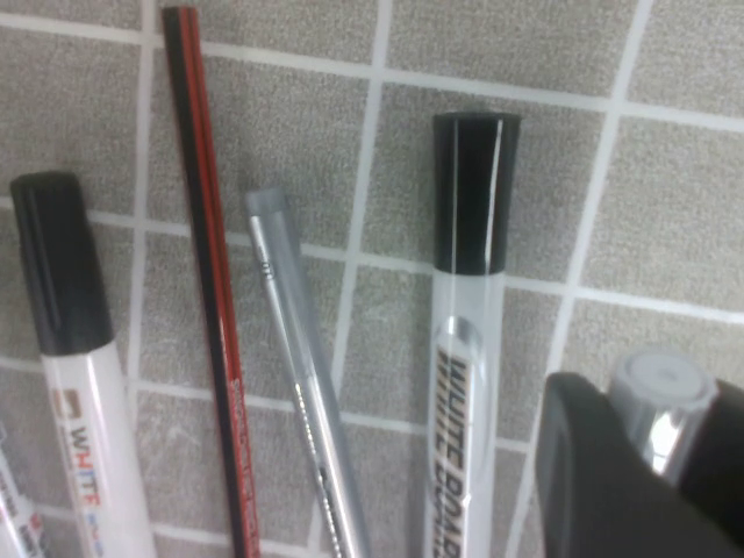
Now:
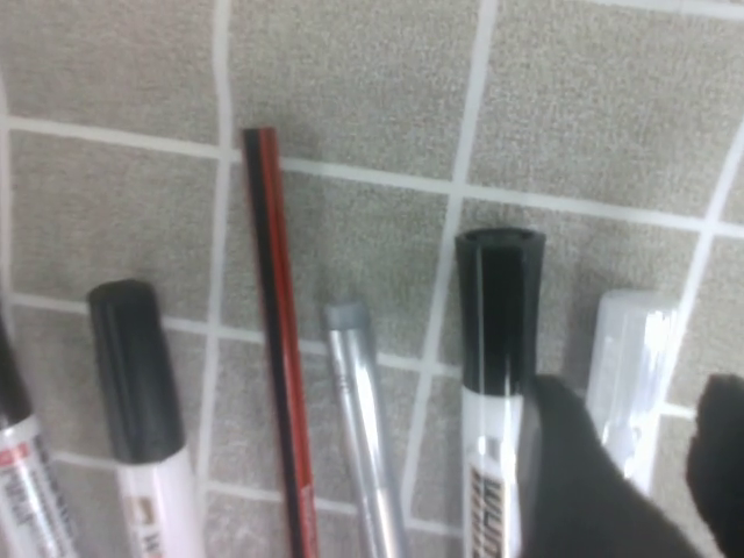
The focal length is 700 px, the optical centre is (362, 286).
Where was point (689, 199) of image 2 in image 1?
[596, 79]
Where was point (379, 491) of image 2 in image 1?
[311, 379]
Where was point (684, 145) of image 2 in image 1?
[589, 25]
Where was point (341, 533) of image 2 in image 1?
[273, 430]
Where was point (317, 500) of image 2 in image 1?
[248, 397]
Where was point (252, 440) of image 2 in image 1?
[182, 337]
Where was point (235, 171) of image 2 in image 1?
[158, 57]
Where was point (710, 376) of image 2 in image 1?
[620, 257]
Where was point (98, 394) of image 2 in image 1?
[26, 293]
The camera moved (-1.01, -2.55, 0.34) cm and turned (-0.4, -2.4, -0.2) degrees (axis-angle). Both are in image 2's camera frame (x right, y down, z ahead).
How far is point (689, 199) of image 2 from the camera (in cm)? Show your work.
Same point in image 1: (596, 79)
Lens distortion: small
With the camera's turn undone = (596, 79) rotated by (0.4, 2.4, 0.2) degrees = (630, 71)
Shift in y = 71 - 199 = -128 px
Pixels from centre = 71 - 286 = -215 px
Depth = (focal length * move down - pixels from centre * move ahead) / shift = (700 * (-2.55) - (-215) * 0.34) / (-128) = (-1785 - (-73.1)) / (-128) = -1711.9 / (-128) = 13.4 cm
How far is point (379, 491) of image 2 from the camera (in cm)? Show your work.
Same point in image 1: (311, 379)
Lens distortion: small
With the camera's turn undone = (311, 379) rotated by (0.4, 2.4, 0.2) degrees = (340, 374)
Shift in y = 374 - 491 = -117 px
Pixels from centre = 374 - 286 = 88 px
Depth = (focal length * move down - pixels from centre * move ahead) / shift = (700 * (-2.55) - 88 * 0.34) / (-117) = (-1785 - 29.92) / (-117) = -1814.92 / (-117) = 15.5 cm
